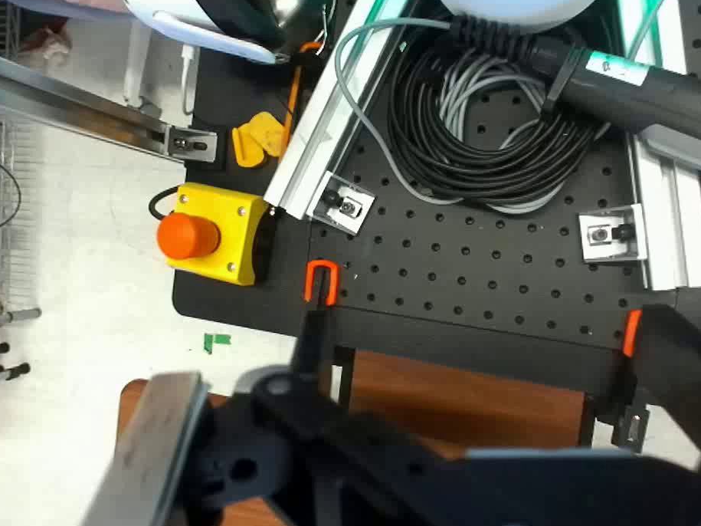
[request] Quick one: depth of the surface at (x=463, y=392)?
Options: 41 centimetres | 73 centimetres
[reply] 73 centimetres
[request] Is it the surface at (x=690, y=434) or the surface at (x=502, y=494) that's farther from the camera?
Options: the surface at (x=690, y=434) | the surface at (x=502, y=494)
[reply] the surface at (x=690, y=434)
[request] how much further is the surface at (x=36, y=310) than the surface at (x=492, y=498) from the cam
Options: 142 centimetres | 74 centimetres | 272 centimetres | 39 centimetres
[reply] 142 centimetres
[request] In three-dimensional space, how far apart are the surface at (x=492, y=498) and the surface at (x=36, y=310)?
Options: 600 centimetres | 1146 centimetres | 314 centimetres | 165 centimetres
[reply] 165 centimetres
